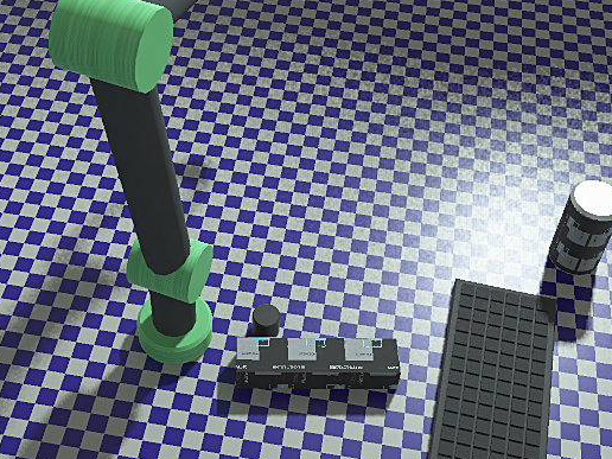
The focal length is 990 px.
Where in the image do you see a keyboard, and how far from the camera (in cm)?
[490, 422], 116.2 cm

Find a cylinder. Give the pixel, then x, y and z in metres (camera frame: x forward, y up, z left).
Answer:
(266,322), at (1.211, -0.113, 0.049)

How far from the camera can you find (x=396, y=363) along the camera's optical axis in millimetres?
1181

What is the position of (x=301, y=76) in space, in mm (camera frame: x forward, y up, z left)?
(1544, 240, 6)

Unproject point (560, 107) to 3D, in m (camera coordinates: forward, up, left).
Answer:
(1.530, 0.188, -0.390)

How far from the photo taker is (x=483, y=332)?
1.240m

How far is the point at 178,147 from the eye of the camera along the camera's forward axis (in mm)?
1433

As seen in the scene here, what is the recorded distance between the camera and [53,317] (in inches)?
48.71

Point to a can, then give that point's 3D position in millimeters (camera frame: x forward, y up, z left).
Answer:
[585, 227], at (1250, 3, -348)

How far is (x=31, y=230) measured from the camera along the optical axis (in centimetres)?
132.2

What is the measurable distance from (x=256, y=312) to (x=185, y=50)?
0.540 m

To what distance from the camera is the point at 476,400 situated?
1.180 meters

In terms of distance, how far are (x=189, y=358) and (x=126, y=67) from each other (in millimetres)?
529

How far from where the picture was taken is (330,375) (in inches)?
46.13

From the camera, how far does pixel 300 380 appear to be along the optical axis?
1.178 meters

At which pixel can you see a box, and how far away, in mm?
(317, 363), 1175 mm
